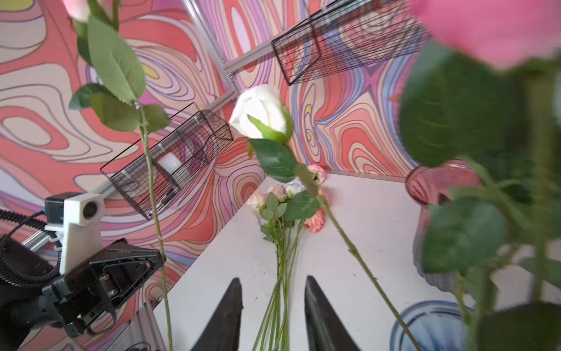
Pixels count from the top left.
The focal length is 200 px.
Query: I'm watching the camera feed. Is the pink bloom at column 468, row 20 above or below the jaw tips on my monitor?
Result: above
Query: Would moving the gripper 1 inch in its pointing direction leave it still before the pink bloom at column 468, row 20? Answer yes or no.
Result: no
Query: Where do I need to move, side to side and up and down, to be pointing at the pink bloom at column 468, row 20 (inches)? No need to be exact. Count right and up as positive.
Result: (3, 4)
